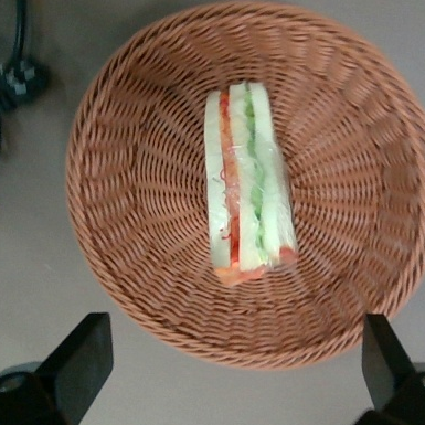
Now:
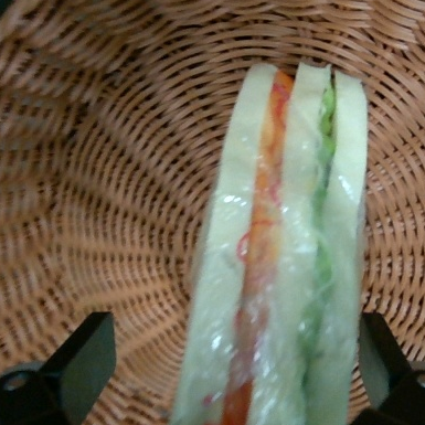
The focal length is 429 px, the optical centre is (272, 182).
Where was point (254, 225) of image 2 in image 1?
[224, 165]
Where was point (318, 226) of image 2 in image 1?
[252, 156]
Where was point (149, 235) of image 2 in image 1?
[190, 201]
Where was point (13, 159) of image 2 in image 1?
[110, 183]
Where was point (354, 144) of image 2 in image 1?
[263, 115]
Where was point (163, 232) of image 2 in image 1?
[197, 197]
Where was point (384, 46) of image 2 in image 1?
[272, 60]
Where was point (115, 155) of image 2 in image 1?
[159, 164]
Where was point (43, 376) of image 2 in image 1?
on the gripper
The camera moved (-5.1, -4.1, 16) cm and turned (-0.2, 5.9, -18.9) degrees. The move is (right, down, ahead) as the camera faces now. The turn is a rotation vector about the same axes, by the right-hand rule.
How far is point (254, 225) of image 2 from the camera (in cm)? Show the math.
Match in image 1: (224, 165)
Lens distortion: small
Without the rotation = (224, 165) rotated by (0.2, -5.9, 18.9) degrees = (188, 141)
Shift in y = 141 − 225 = -84 px
Pixels from centre = 141 − 182 = -41 px
Depth = (focal length × move down − pixels from centre × move ahead) / shift = (429 × (-4.1) − (-41) × 16) / (-84) = (-1758.9 − (-656)) / (-84) = -1102.9 / (-84) = 13.1 cm
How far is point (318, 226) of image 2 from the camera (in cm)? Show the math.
Match in image 1: (252, 156)
Lens distortion: small
Without the rotation = (252, 156) rotated by (0.2, -5.9, 18.9) degrees = (218, 142)
Shift in x = 218 − 318 = -100 px
Pixels from centre = 218 − 272 = -54 px
Depth = (focal length × move right − pixels from centre × move ahead) / shift = (429 × (-5.1) − (-54) × 16) / (-100) = (-2187.9 − (-864)) / (-100) = -1323.9 / (-100) = 13.2 cm
